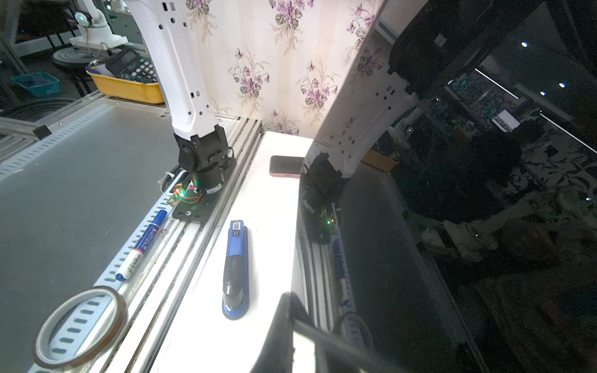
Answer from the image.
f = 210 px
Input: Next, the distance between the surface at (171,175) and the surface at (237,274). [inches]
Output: 12.2 inches
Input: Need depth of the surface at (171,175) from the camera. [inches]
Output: 19.3 inches
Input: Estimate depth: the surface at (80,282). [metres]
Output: 0.333 metres
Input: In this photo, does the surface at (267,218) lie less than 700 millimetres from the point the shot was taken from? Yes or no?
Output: yes
